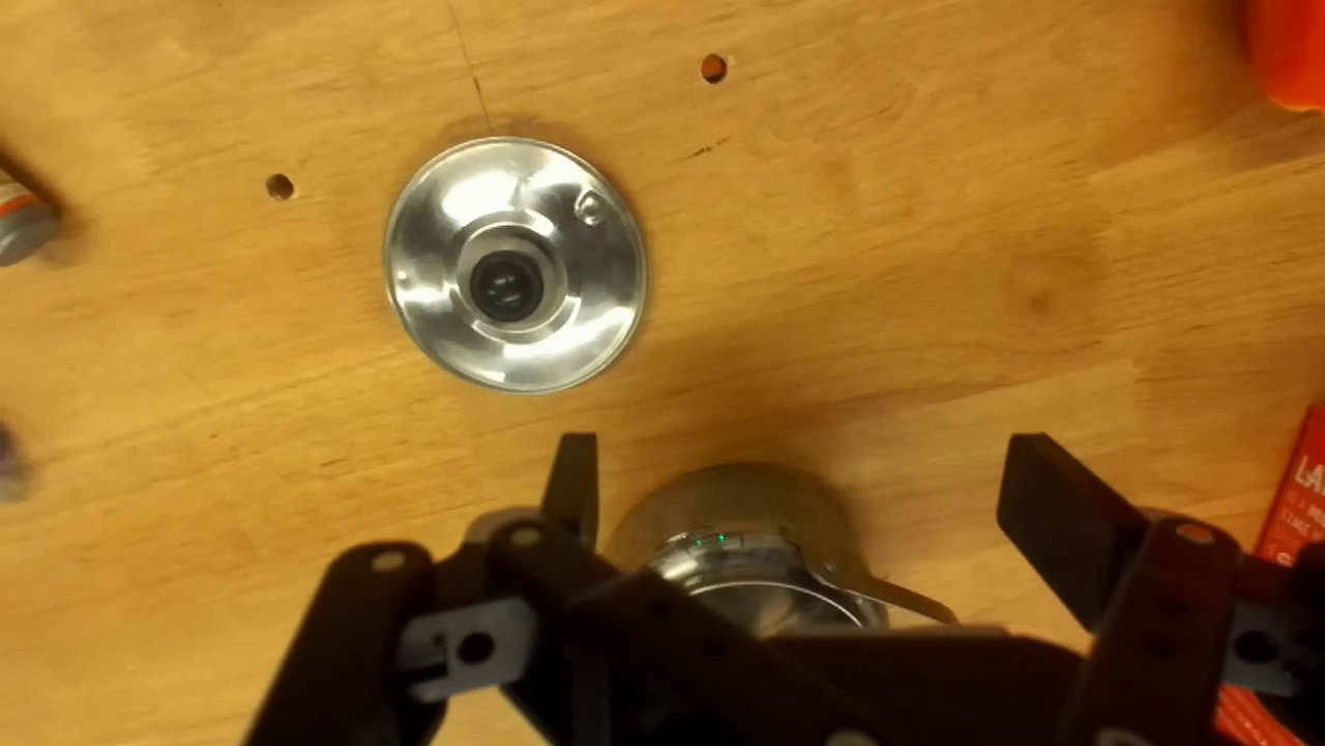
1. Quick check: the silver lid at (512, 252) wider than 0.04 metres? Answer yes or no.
yes
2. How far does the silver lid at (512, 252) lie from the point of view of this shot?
0.257 metres
